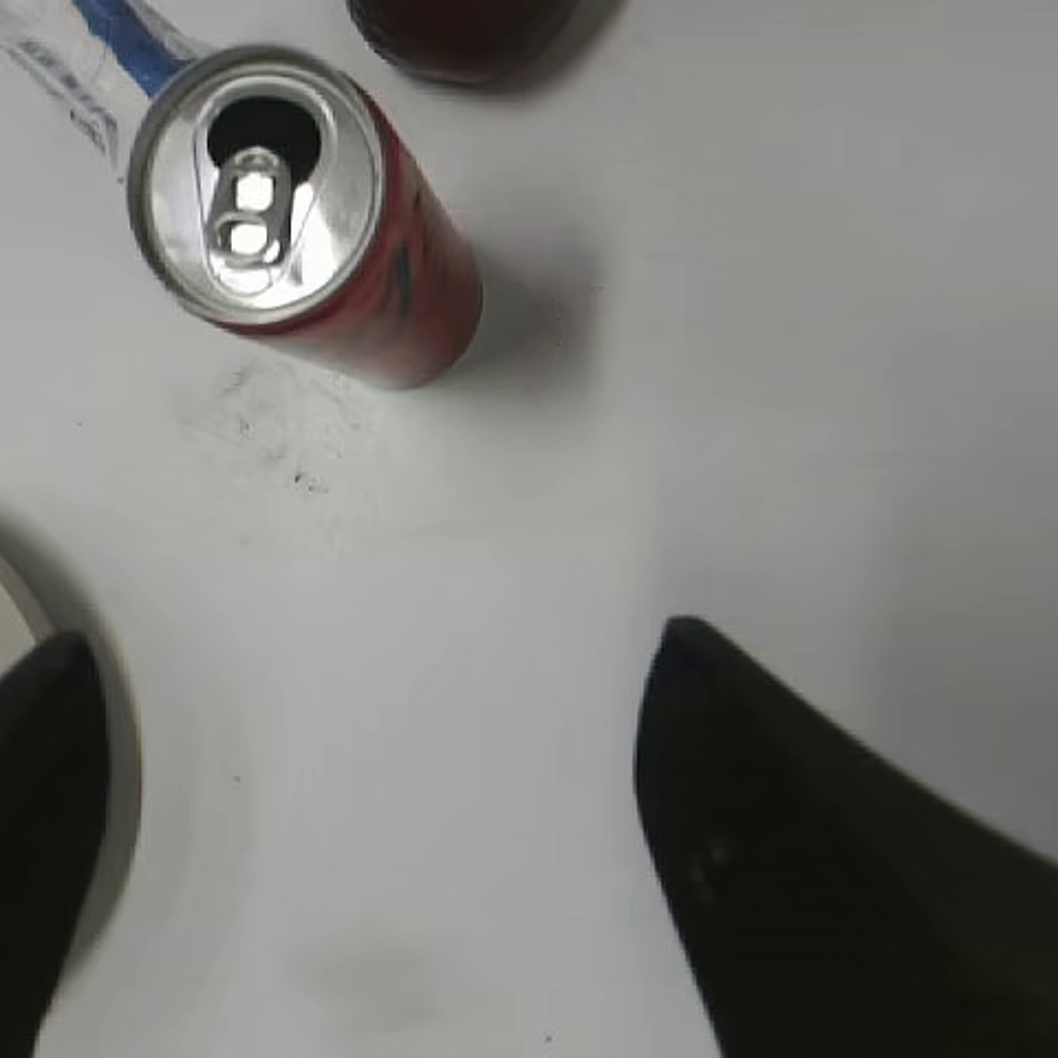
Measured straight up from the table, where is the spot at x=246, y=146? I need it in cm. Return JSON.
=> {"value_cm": 14}
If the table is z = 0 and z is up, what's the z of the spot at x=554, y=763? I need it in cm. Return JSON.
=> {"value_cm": 0}
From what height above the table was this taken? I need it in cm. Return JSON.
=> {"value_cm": 34}
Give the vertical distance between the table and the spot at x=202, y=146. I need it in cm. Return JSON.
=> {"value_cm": 14}
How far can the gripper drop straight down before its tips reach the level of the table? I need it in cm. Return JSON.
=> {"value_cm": 22}
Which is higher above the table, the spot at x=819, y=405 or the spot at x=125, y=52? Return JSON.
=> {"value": "spot at x=125, y=52"}
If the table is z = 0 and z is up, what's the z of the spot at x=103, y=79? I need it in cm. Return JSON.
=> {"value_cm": 10}
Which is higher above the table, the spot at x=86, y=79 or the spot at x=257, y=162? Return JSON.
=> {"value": "spot at x=257, y=162"}
